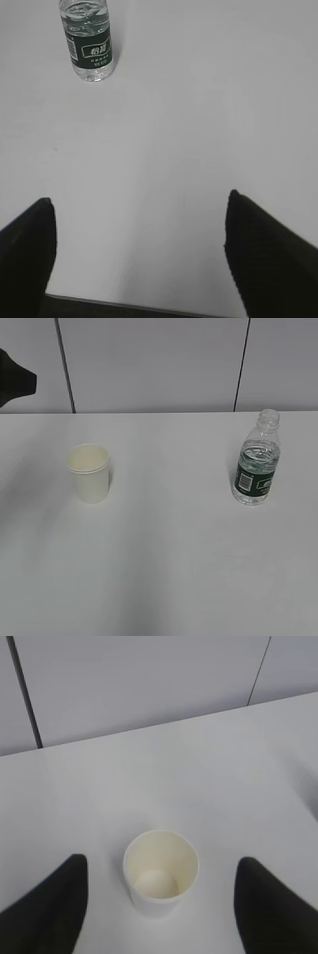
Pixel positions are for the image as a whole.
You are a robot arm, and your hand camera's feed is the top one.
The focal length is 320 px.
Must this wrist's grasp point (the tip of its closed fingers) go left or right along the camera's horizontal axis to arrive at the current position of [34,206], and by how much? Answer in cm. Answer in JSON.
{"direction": "left", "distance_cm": 3.5}

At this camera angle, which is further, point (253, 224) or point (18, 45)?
point (18, 45)

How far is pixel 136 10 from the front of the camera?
1.881ft

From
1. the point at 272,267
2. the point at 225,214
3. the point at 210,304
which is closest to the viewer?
the point at 272,267

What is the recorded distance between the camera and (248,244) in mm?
102

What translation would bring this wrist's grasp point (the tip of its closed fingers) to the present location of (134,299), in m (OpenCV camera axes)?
(-0.017, 0.112, 0.193)

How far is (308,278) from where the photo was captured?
72 mm

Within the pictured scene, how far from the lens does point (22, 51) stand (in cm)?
49.9

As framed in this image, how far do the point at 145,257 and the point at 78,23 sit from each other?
28.7 centimetres

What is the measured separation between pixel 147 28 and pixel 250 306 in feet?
1.703

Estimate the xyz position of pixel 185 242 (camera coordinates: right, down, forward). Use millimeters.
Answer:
(27, 88, 347)

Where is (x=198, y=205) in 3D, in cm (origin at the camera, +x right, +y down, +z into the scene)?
(4.4, 5.2, 37.0)

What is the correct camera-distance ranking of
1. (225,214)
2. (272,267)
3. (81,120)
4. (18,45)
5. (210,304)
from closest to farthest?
1. (272,267)
2. (210,304)
3. (225,214)
4. (81,120)
5. (18,45)

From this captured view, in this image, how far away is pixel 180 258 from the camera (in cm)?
33.7

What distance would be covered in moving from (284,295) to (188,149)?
33.3cm

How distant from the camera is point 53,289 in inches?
12.42

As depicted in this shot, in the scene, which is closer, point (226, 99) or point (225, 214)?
point (225, 214)

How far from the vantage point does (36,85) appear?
46.0 cm

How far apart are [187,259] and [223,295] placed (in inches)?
1.80

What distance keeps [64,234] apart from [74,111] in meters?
0.172

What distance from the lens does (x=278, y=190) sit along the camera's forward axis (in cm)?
38.6

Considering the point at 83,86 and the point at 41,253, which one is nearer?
the point at 41,253

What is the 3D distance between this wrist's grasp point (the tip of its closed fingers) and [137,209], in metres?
0.245

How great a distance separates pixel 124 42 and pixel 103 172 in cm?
24.8

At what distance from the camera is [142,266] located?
1.087 feet

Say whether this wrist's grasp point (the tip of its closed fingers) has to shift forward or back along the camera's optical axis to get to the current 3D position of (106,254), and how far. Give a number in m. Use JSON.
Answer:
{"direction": "forward", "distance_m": 0.213}

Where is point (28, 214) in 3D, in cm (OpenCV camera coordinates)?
(-4.1, 1.7, 10.1)
